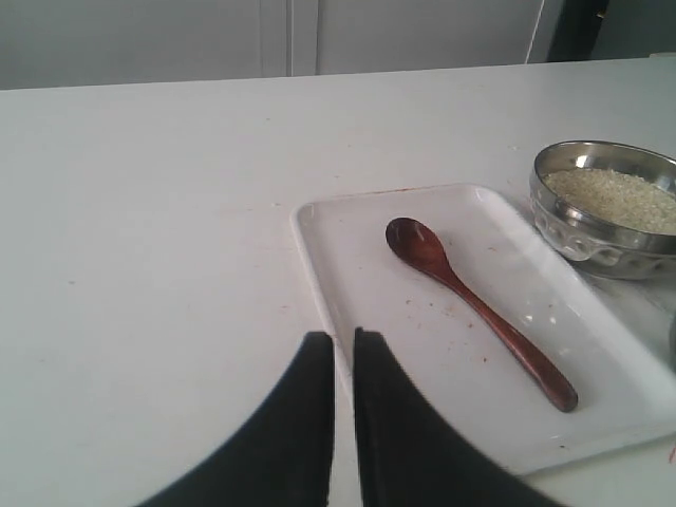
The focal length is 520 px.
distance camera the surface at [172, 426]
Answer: 31.8 cm.
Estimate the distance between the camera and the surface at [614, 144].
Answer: 50.2 cm.
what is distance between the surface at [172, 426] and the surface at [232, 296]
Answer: 11.2 cm.
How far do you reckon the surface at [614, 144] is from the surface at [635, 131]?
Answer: 22.3 cm.
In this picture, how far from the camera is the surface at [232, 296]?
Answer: 40.6 cm.
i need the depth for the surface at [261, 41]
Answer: 90.2 cm.
